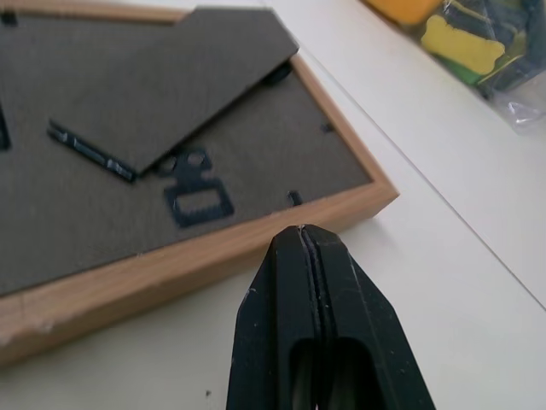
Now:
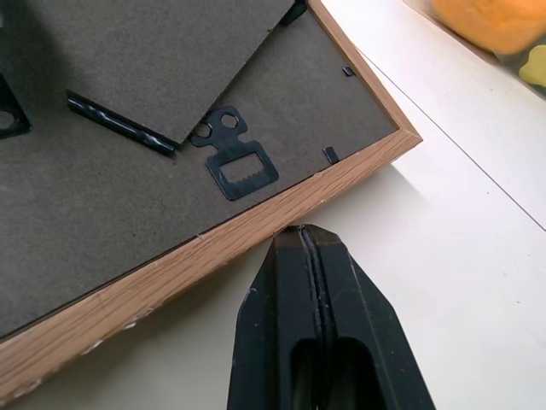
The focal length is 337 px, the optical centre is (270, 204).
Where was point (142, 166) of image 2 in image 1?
moved
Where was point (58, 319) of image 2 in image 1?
out of view
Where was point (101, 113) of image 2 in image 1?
moved
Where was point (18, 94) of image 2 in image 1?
moved
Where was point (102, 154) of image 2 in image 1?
moved
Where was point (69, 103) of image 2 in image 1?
moved
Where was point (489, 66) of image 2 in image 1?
[398, 37]
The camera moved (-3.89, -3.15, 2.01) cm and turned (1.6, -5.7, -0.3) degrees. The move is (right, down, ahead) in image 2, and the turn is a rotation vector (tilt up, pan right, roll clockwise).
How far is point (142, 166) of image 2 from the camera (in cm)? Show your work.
In image 1: it moved, so can't triangulate
Depth: about 9.3 cm
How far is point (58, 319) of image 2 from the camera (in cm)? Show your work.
In image 1: out of view, so can't triangulate
Depth: about 6.8 cm
